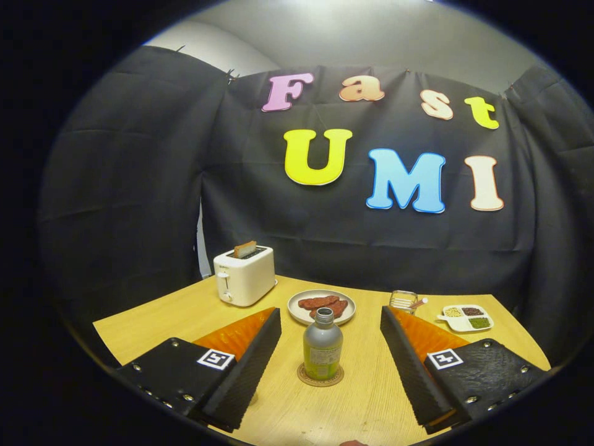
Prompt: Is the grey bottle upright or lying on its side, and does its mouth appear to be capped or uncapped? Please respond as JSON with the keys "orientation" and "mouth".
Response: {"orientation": "upright", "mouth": "uncapped"}

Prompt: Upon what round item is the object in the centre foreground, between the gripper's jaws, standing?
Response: A brown coaster

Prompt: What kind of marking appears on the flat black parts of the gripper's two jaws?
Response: Each part bears a square black-and-white marker.

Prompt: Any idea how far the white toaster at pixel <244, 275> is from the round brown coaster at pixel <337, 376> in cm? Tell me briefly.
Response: They're about 39.3 cm apart.

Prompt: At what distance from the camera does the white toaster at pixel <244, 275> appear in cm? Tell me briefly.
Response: Estimated at 55.4 cm.

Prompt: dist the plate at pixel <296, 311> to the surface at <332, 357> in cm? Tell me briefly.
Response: Roughly 27.4 cm.

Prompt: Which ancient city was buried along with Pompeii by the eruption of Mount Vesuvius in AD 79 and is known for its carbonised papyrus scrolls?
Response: The city was Herculaneum.

